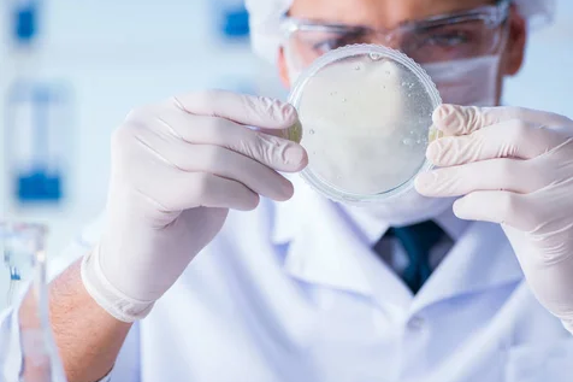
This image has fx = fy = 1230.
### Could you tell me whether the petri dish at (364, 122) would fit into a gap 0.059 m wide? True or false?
false

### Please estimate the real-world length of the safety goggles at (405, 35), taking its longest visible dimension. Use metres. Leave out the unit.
0.156

